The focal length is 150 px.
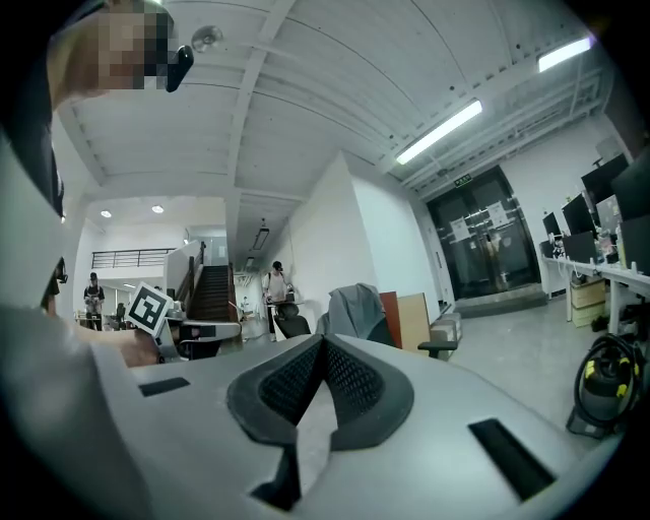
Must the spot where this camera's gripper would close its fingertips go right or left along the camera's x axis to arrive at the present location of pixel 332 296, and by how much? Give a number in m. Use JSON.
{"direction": "right", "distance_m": 0.065}

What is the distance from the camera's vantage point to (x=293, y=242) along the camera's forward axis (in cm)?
324.6

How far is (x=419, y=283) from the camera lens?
1885mm

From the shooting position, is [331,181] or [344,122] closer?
[344,122]

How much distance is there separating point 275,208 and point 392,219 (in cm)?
224.8

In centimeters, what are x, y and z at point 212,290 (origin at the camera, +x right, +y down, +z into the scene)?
(-406.0, 119.5, 488.0)

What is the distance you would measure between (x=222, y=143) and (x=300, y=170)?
3.690ft

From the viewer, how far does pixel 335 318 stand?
31.26 inches

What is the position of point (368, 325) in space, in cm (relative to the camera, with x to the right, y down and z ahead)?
(29.2, 43.2, 91.9)

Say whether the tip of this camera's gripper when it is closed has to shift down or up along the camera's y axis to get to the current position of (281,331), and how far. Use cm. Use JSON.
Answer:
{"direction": "down", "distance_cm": 81.2}

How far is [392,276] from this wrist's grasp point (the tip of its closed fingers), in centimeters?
167.3

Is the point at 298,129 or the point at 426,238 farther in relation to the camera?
the point at 426,238

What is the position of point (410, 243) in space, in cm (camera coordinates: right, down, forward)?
(128.1, -22.5, 204.3)

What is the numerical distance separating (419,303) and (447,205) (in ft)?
9.114

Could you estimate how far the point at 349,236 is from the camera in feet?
5.790

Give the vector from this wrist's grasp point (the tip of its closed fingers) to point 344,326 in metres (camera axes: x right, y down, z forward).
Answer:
(0.123, 0.306, 0.658)

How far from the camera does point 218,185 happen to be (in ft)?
5.941

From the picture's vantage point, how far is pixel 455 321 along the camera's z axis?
157.6cm

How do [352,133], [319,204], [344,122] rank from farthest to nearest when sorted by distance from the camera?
1. [319,204]
2. [352,133]
3. [344,122]

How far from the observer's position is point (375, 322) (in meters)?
0.943

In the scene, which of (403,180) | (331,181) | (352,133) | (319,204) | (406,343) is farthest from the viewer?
(403,180)

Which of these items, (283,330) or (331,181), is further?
(331,181)

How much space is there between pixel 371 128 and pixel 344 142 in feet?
1.272

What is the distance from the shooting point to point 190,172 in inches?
61.38

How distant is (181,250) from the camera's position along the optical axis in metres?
3.628

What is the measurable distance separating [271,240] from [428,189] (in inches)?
170.39

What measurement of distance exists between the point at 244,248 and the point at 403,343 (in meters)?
4.949
